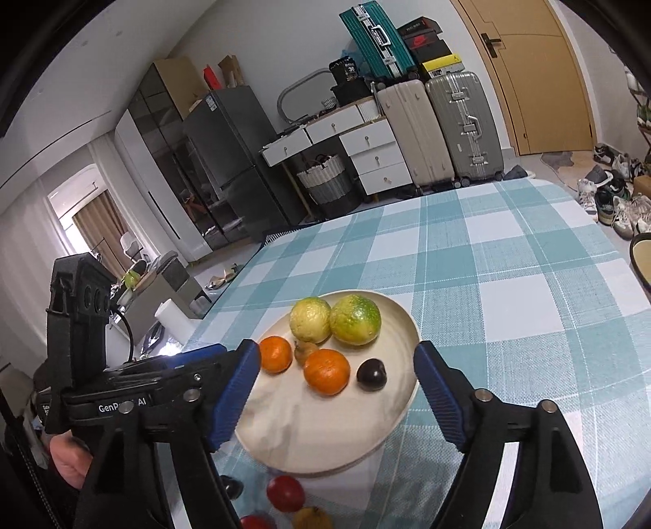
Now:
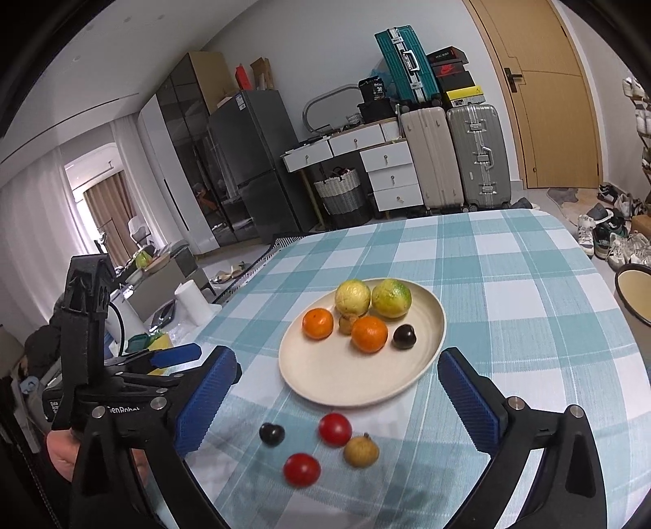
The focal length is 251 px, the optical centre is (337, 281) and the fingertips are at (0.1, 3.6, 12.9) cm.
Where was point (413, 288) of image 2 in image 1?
[384, 302]
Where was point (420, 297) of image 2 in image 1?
[393, 314]
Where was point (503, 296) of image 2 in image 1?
[505, 303]
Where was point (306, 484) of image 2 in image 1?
out of view
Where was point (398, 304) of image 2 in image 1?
[360, 331]
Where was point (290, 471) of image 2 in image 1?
out of view
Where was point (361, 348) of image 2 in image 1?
[318, 391]
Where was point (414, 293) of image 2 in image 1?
[385, 309]
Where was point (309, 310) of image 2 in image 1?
[263, 338]
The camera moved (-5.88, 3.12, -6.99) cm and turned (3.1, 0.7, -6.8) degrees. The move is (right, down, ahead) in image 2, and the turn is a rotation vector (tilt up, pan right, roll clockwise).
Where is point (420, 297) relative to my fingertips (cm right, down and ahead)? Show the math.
Match in image 1: (393, 314)
Lens distortion: small
Without the rotation = (393, 314) rotated by (-3.1, -0.7, 6.8) degrees = (385, 334)
Parallax in y = 334 − 297 = 37 px
Pixels from centre = 334 − 281 = 53 px
Depth = (focal length × move down − pixels from centre × move ahead) ÷ parallax = (251 × 3.12 − 53 × (-6.99)) ÷ 37 = (783.12 − (-370.47)) ÷ 37 = 1153.59 ÷ 37 = 31.2 cm
Right of the camera ≈ 10.7 cm
Down from the camera ≈ 2.1 cm
Offset = (right, down, depth) − fingertips = (10.7, 2.1, 31.2) − (0.1, 3.6, 12.9) = (10.6, -1.5, 18.3) cm
Would closing now pinch that exact spot? no
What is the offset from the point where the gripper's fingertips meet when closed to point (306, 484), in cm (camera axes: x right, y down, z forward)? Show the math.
Match in image 1: out of view, so can't triangulate
Depth by eye ≈ 15.6 cm
Right of the camera ≈ -2.5 cm
Down from the camera ≈ 16.8 cm
Offset = (right, down, depth) − fingertips = (-2.5, 16.8, 15.6) − (0.1, 3.6, 12.9) = (-2.6, 13.2, 2.7) cm
Would closing now pinch that exact spot? no
